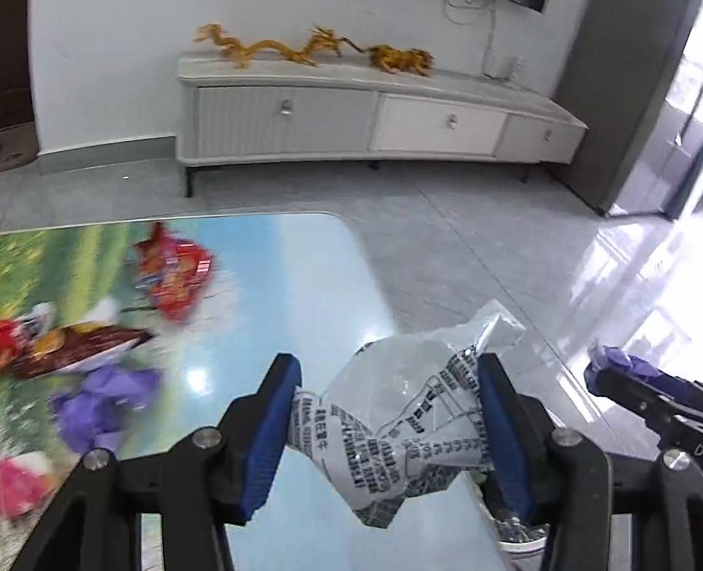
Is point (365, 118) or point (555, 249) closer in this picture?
point (365, 118)

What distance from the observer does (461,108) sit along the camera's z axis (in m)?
1.325

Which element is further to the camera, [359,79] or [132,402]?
[359,79]

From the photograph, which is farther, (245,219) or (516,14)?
(516,14)

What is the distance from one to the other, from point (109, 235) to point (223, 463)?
1.263 feet

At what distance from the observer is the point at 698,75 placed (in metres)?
1.142

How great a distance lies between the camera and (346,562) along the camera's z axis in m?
0.204

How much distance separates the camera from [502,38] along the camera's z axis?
4.727ft

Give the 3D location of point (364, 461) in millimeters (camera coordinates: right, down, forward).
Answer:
(3, 47, 98)

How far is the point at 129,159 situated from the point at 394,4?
1172mm

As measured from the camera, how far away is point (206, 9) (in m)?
1.005

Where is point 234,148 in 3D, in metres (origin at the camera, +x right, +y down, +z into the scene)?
(-0.372, -0.420, 1.136)

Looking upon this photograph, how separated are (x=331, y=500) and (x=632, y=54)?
2.078 m

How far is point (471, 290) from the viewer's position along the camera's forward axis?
1127 millimetres

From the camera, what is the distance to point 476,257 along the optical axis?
124.6cm

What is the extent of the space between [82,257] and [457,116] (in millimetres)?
1361

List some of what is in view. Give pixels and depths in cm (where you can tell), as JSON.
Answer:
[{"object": "pink wrapper", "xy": [15, 481]}, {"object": "landscape-print table", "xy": [278, 276], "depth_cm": 37.3}, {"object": "red snack bag", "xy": [172, 273], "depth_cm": 32.1}, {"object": "purple wrapper", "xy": [102, 404], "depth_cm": 21.2}, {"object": "white TV cabinet", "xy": [368, 128], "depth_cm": 126.7}, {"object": "crumpled white printed wrapper", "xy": [406, 429], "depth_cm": 10.2}]

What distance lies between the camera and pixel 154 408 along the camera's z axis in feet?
0.835
